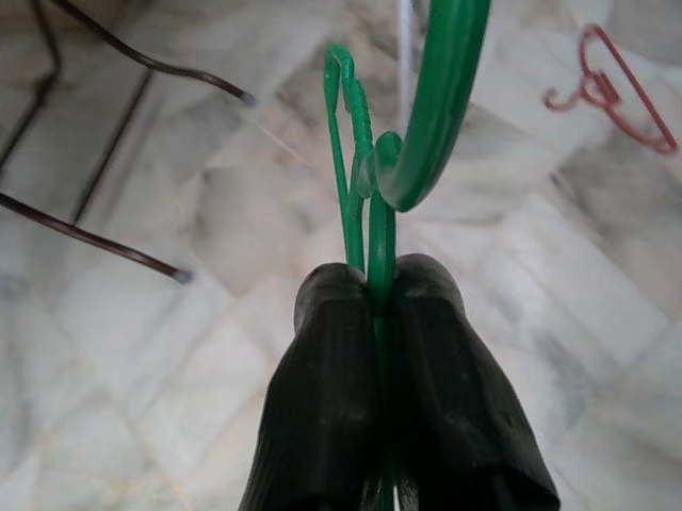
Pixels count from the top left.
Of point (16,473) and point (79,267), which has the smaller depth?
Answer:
Point (16,473)
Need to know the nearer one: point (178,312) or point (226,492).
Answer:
Point (226,492)
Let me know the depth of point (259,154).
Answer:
About 0.95 meters
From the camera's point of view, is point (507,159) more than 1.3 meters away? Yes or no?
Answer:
No
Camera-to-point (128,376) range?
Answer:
About 0.79 meters
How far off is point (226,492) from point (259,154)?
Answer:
About 0.65 meters
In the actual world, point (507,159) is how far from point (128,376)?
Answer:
About 0.83 meters
